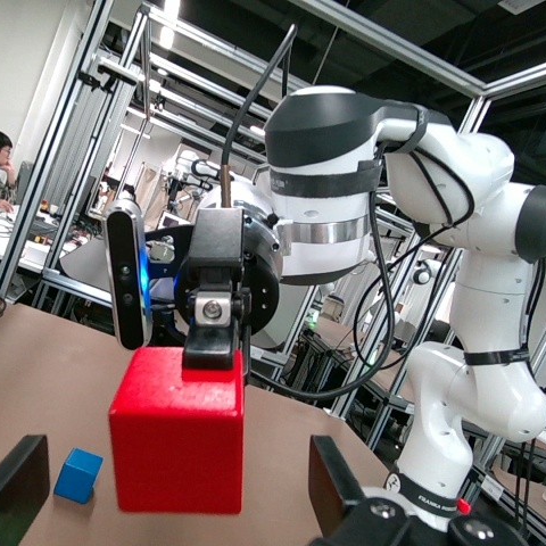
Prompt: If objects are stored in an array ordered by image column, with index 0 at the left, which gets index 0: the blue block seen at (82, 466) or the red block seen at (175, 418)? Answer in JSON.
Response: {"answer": "the blue block"}

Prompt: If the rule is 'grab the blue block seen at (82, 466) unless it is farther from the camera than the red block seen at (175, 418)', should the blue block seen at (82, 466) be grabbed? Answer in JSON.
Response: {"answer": "no"}

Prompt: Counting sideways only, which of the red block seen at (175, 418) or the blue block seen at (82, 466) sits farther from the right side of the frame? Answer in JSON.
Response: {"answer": "the blue block"}

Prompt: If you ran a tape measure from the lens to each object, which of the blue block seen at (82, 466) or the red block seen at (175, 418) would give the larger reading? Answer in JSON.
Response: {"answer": "the blue block"}

